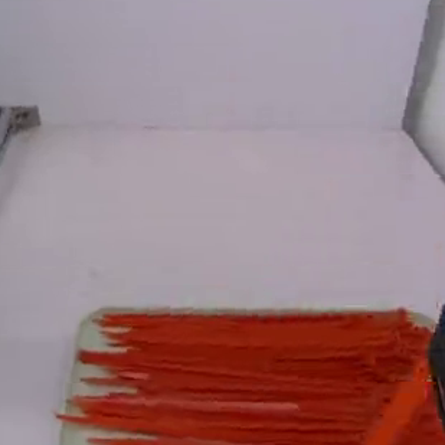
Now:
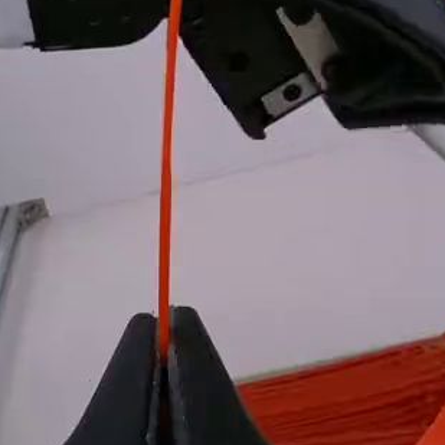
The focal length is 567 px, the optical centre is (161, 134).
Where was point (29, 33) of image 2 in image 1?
moved
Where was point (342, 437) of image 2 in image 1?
[286, 377]
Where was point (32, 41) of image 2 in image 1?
moved
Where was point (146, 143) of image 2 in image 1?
[152, 76]
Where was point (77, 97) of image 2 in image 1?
[96, 14]
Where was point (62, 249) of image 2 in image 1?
[48, 159]
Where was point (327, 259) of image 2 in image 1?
[302, 223]
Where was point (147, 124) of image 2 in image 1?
[158, 58]
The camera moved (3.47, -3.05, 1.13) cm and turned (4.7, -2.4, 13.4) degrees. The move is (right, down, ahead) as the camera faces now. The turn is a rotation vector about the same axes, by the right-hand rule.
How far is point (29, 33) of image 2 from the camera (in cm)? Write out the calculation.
Same point in image 1: it moved, so can't triangulate
Depth ≈ 25.3 cm
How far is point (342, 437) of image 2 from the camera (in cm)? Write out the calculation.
Same point in image 1: (286, 377)
Lens distortion: small
With the camera's turn undone = (286, 377) rotated by (-4.7, 2.4, -13.4) degrees = (378, 396)
Disparity in y = 396 - 437 = -41 px
Pixels from centre = 396 - 134 = 262 px
Depth = (focal length * move down - pixels from centre * move ahead) / disparity = (567 * (-3.05) - 262 * 1.13) / (-41) = (-1729.35 - 296.06) / (-41) = -2025.41 / (-41) = 49.4 cm
